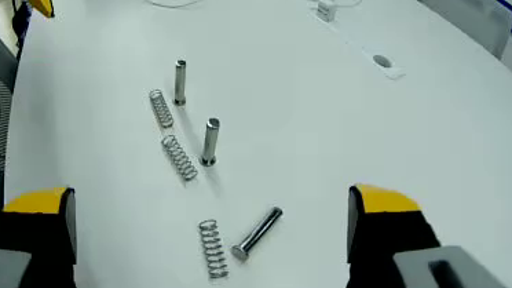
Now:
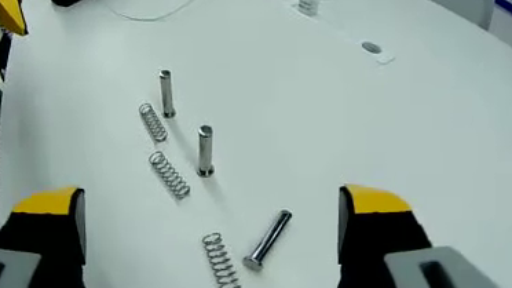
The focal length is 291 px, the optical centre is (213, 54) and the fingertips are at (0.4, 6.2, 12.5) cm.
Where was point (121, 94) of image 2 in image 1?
[135, 77]
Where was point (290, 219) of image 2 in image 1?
[281, 215]
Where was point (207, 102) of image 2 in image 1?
[217, 94]
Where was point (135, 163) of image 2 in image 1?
[142, 145]
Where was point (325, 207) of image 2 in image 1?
[322, 207]
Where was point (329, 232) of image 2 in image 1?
[334, 230]
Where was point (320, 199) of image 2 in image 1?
[313, 200]
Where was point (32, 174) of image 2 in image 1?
[41, 149]
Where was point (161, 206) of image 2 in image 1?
[167, 187]
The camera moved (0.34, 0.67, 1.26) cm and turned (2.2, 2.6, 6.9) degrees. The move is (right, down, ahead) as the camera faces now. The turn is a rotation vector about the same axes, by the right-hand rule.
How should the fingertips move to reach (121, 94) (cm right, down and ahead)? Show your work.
Match in image 1: (135, 77)
Lens distortion: small
Corrected for the turn = (135, 77) rotated by (-2.2, -2.6, -6.9) degrees = (124, 99)
Disparity in y = 99 - 94 = 5 px, too small to triangulate
Depth: about 35.9 cm
Right of the camera: about -11.7 cm
Down from the camera: about 5.1 cm
From the fingertips = (right, down, depth) - fingertips = (-11.7, 5.1, 35.9) - (0.4, 6.2, 12.5) = (-12.1, -1.1, 23.4) cm
Is that point where the fingertips would close? no
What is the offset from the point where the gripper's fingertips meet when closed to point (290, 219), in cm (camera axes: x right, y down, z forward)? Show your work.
Match in image 1: (281, 215)
Lens distortion: too large to triangulate
Depth: about 21.8 cm
Right of the camera: about 6.8 cm
Down from the camera: about 14.3 cm
From the fingertips = (right, down, depth) - fingertips = (6.8, 14.3, 21.8) - (0.4, 6.2, 12.5) = (6.4, 8.1, 9.3) cm
Is that point where the fingertips would close? no
